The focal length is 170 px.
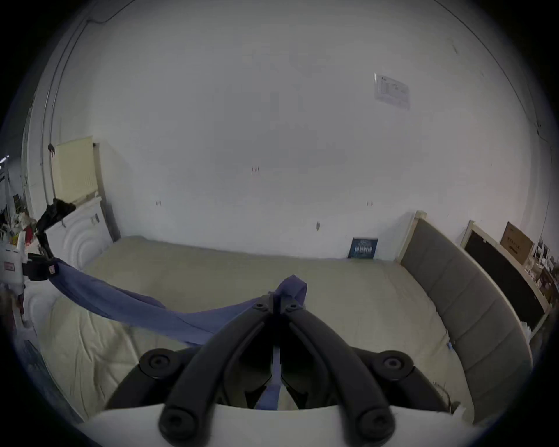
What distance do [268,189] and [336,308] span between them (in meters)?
0.62

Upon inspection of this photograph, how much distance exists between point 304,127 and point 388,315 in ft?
2.90

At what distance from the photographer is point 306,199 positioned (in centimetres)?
80.8

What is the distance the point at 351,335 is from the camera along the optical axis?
1.509 feet

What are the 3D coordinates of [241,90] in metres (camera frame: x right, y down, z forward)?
(-0.177, -0.622, 0.591)

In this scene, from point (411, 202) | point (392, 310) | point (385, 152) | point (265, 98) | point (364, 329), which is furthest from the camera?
point (411, 202)

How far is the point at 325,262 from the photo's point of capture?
0.88 m

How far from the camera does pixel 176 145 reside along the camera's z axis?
0.71 metres

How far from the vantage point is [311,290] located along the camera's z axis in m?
0.68

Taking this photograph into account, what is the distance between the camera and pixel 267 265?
0.84 meters

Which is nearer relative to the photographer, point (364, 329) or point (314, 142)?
point (364, 329)

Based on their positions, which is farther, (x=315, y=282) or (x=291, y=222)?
(x=291, y=222)

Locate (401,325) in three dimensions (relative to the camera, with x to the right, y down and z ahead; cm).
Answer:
(48.0, 39.9, 45.2)

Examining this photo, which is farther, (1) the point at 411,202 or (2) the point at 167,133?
(1) the point at 411,202

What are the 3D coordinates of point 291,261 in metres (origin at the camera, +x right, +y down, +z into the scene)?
(0.063, 0.204, 0.881)

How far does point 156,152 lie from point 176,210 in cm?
37.7

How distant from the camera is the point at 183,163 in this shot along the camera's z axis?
0.75 m

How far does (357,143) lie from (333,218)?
40.4 centimetres

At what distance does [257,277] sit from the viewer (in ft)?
2.44

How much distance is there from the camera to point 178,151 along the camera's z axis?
72.3 cm

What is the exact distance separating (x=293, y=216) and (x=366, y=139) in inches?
21.09

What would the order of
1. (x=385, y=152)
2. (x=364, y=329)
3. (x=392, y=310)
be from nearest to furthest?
(x=364, y=329) → (x=392, y=310) → (x=385, y=152)

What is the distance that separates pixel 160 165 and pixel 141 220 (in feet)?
1.53
